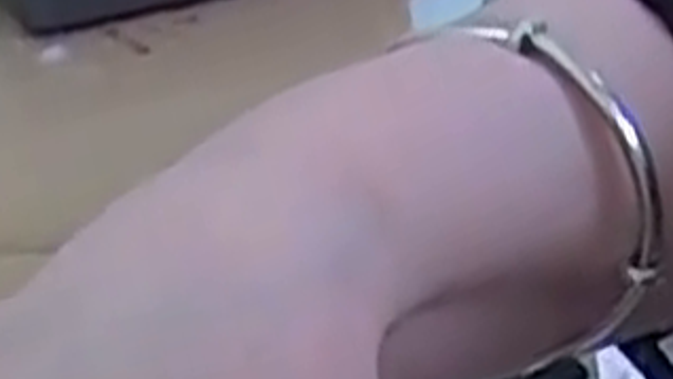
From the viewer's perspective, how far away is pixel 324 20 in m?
0.55

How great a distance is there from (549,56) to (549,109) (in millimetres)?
14

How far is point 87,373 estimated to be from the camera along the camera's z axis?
19.0 cm

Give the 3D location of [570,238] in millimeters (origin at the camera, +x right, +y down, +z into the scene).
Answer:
(37, 8, 272)

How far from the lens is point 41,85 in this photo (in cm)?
51.5

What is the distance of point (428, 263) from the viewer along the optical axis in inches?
9.56

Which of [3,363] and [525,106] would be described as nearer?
[3,363]

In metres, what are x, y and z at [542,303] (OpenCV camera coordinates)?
(0.034, 0.019, 0.280)

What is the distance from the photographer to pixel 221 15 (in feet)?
1.79

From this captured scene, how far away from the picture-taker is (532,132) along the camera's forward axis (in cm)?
26.5

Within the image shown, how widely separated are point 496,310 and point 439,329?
11 mm

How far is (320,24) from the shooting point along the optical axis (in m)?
0.55

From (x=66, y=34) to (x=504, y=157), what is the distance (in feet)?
0.98

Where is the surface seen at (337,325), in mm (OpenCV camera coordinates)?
(0, 16, 208)

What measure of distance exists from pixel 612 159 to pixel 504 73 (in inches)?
0.89

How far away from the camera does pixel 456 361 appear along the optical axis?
0.27 metres

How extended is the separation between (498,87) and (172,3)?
29.0cm

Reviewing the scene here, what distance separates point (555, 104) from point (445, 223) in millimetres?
36

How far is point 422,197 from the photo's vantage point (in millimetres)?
241
